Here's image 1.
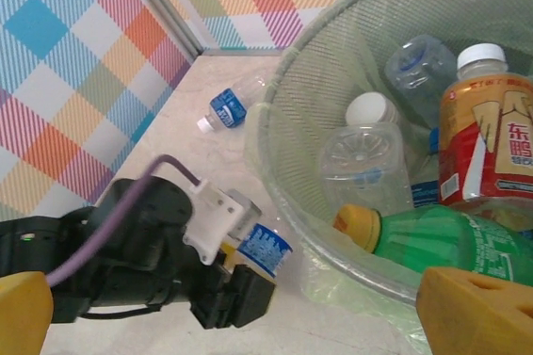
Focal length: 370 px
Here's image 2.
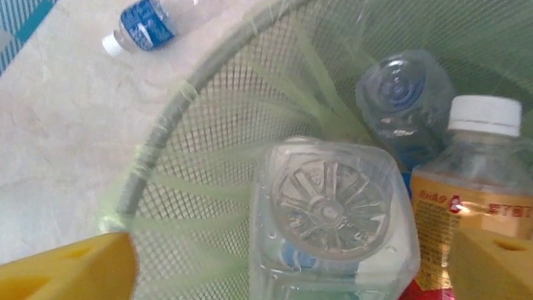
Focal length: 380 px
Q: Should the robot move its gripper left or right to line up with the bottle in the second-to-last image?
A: right
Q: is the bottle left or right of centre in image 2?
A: right
